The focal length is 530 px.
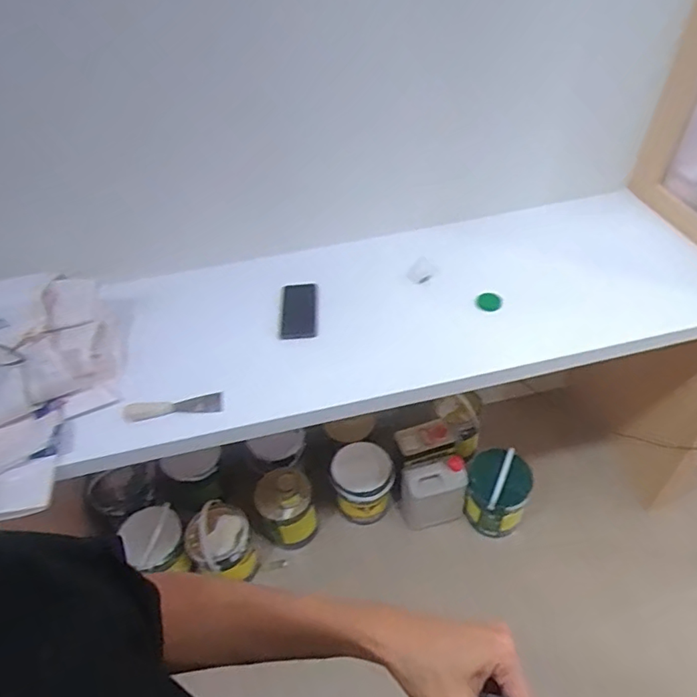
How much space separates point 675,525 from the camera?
1.437 meters

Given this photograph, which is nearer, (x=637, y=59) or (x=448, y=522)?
(x=637, y=59)

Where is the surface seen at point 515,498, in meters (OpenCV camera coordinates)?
(0.430, 0.387, 1.372)

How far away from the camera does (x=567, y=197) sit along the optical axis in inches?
54.08

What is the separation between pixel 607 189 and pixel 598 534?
3.065 ft

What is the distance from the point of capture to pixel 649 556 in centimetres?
142.4

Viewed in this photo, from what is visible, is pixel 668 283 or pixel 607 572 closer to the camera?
pixel 668 283

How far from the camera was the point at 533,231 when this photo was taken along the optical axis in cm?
118.8

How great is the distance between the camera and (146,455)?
913 millimetres

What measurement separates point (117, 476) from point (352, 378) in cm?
67.8

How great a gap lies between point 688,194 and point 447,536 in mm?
1087

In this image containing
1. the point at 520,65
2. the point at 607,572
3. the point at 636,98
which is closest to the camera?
the point at 520,65

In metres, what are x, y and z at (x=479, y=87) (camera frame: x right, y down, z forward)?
(0.267, -0.531, 1.086)

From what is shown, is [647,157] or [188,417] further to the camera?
[647,157]

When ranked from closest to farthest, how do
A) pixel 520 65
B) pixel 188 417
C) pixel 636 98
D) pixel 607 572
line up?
pixel 188 417 → pixel 520 65 → pixel 636 98 → pixel 607 572

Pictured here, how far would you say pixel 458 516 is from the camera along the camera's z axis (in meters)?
1.560

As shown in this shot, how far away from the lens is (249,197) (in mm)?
1031

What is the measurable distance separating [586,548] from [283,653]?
1314 millimetres

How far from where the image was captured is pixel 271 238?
1.207 metres

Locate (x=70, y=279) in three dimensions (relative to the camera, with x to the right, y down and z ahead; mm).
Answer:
(-555, -138, 1063)

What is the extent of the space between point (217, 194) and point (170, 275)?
28.3 centimetres

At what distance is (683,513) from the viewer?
4.794 feet

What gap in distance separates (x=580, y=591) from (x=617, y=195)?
1.057 m
